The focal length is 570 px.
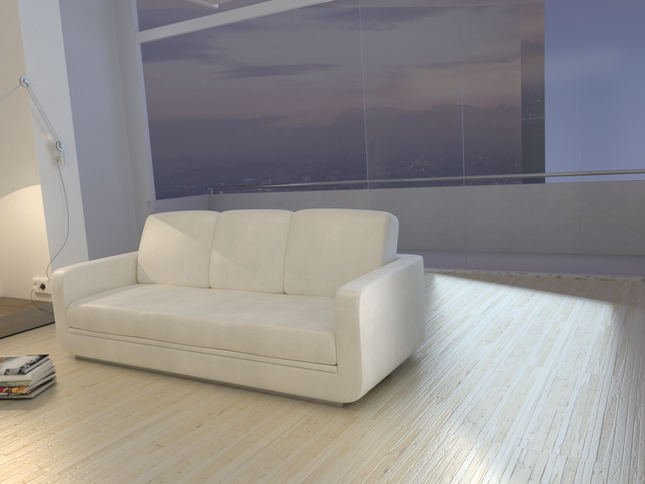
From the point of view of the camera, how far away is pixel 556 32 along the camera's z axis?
4.81 meters

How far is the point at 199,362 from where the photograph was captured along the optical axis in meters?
3.02

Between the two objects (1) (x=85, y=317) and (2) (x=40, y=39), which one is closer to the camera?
(1) (x=85, y=317)

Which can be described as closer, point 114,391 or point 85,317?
point 114,391

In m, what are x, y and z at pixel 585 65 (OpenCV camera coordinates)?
(2.16, -1.45, 4.74)

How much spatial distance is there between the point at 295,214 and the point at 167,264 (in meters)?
1.00

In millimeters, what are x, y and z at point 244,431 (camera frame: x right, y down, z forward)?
(-335, 814, 2460)

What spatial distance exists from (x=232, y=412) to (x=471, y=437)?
42.6 inches

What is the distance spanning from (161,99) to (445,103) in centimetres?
669

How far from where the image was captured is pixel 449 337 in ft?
11.8

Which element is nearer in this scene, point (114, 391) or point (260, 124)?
point (114, 391)

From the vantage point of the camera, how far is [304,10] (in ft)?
35.3

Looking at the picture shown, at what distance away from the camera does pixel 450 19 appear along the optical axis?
5228 mm

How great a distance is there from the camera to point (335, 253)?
3.19 metres

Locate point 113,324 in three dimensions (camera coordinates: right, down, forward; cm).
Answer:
(-121, 48, 331)

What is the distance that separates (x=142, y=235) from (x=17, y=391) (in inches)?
54.1

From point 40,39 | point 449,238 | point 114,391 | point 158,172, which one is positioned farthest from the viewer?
point 158,172

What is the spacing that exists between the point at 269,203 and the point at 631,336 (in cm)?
527

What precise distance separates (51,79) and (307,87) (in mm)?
6921

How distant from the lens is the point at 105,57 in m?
7.17

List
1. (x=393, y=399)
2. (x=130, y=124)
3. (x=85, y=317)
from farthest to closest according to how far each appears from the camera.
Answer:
(x=130, y=124)
(x=85, y=317)
(x=393, y=399)

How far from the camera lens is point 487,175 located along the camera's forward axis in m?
5.26

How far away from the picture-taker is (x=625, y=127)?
183 inches
